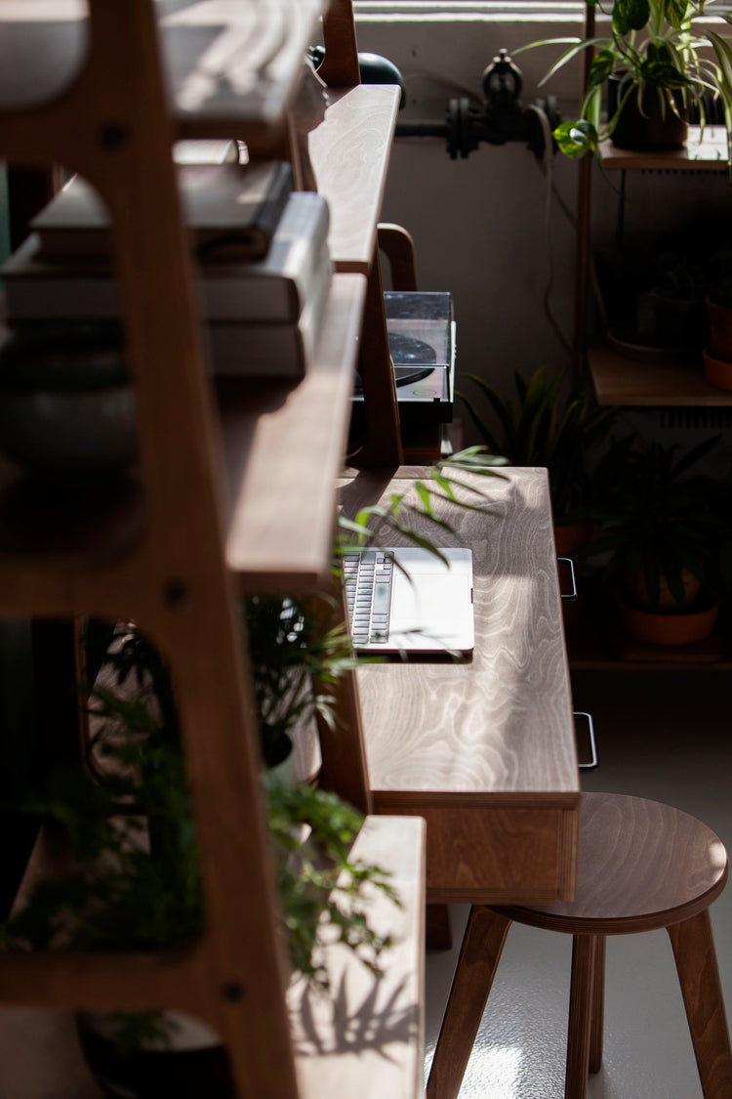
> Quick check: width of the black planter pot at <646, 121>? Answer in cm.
17.4cm.
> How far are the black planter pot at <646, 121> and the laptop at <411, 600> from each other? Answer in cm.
146.0cm.
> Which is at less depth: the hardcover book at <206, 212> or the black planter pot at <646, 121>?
The hardcover book.
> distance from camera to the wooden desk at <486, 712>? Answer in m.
2.390m.
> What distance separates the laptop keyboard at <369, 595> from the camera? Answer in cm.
263.9cm.
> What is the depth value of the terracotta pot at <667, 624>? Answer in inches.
155.7in.
